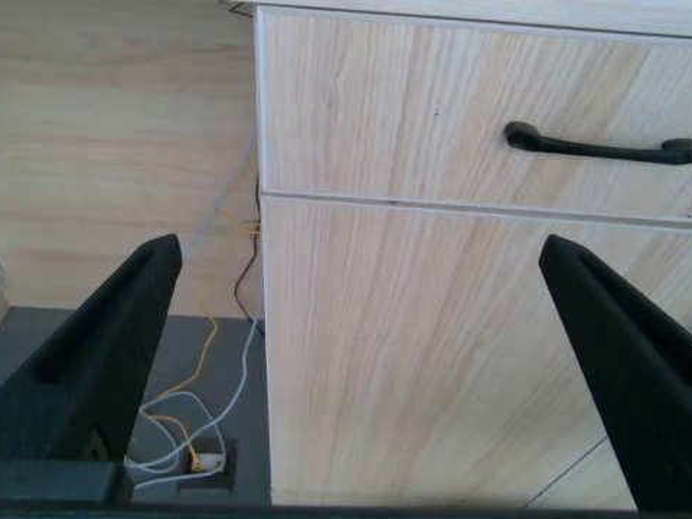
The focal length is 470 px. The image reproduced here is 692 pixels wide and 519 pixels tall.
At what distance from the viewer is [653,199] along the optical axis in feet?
1.144

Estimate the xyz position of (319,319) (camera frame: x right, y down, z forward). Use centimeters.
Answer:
(-2.7, 5.8, 44.5)

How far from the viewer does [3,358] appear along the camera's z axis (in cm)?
108.0

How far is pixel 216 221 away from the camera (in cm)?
97.3

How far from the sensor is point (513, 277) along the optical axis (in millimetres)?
402

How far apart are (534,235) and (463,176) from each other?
0.259ft

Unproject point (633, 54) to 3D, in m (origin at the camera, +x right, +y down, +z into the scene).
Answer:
(0.157, -0.113, 0.278)

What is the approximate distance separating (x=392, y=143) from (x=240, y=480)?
0.863 metres

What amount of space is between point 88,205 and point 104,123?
20.4 cm

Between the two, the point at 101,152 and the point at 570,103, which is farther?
the point at 101,152

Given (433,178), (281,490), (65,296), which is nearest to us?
(433,178)

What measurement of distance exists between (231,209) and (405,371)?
0.576 meters

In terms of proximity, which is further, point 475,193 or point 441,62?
point 475,193

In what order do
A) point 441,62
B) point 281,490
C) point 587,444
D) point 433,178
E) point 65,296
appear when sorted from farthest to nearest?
point 65,296, point 281,490, point 587,444, point 433,178, point 441,62

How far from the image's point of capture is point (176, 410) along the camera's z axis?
40.69 inches

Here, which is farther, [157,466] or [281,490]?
[157,466]

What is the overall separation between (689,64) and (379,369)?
353mm

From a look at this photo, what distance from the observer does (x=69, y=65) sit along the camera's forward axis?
0.759m

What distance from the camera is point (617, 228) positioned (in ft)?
1.202

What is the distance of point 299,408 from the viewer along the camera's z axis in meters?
0.565

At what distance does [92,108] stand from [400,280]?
67.9cm

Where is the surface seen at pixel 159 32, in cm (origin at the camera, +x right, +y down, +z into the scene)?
(-28.1, -33.7, 72.3)

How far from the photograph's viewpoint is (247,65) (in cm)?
75.5
